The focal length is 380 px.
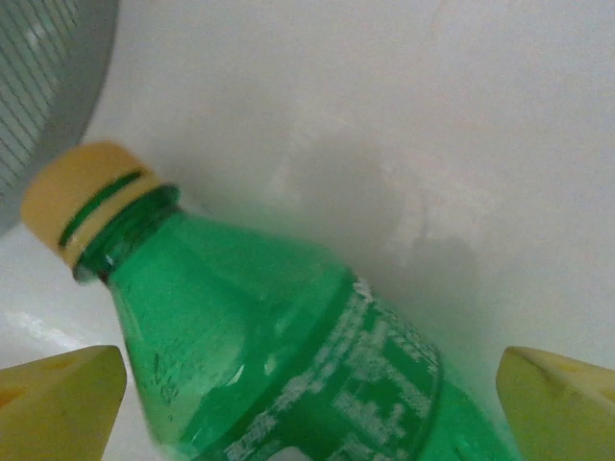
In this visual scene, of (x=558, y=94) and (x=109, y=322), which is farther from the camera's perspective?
(x=109, y=322)

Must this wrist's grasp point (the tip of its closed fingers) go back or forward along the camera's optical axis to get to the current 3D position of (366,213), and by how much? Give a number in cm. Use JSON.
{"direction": "forward", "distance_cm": 2.5}

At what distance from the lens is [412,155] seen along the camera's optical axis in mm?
116

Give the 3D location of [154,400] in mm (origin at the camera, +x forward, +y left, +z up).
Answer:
(72, 29, -33)

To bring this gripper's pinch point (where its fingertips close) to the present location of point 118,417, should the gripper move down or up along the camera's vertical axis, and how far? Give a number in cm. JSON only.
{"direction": "down", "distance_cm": 3.4}

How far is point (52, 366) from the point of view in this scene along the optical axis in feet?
0.256

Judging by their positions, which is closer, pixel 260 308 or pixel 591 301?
pixel 260 308

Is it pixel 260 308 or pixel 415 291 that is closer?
pixel 260 308

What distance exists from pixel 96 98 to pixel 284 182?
6.6cm

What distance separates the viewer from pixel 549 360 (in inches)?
3.16

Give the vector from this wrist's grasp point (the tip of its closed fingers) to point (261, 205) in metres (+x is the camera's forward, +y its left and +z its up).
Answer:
(0.027, 0.015, 0.042)

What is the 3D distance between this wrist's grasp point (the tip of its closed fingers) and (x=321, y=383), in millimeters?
22

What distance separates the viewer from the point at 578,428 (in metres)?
0.067

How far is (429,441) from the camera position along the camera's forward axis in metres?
0.079

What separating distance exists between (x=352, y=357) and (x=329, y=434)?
0.015 metres

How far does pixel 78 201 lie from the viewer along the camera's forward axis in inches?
3.29

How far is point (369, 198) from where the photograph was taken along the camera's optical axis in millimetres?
119

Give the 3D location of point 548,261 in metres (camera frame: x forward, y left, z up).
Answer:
(0.118, -0.076, -0.010)

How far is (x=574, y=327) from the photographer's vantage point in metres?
0.120

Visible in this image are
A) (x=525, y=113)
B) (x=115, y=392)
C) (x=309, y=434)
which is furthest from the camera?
(x=525, y=113)

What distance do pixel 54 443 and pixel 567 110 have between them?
15.1cm

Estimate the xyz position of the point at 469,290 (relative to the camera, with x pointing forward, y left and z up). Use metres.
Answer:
(0.121, -0.053, -0.019)

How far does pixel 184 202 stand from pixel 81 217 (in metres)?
0.042

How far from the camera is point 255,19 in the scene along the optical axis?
11.3 centimetres

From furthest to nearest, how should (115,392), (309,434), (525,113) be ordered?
(525,113) → (115,392) → (309,434)

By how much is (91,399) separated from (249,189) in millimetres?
70

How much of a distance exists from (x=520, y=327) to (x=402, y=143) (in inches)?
2.78
